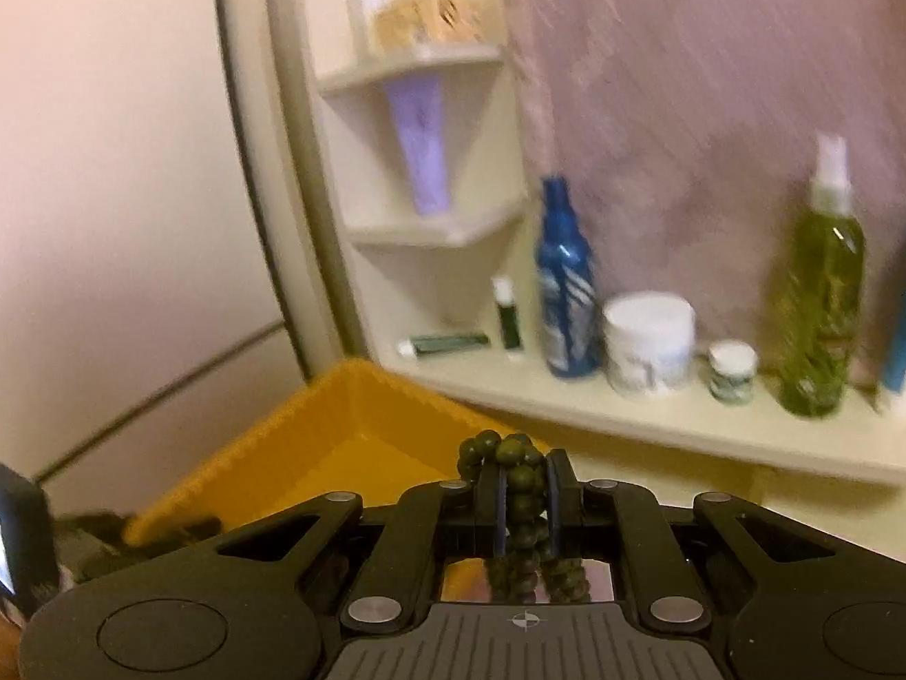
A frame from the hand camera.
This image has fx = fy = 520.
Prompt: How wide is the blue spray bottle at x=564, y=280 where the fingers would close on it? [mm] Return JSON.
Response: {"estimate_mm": 40}

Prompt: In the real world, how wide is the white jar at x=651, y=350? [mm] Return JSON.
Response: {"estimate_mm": 63}

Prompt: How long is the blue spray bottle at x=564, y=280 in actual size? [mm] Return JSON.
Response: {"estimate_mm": 150}

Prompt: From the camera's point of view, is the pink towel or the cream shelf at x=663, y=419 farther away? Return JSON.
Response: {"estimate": "cream shelf"}

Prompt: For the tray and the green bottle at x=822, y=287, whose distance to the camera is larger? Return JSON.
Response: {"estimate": "tray"}

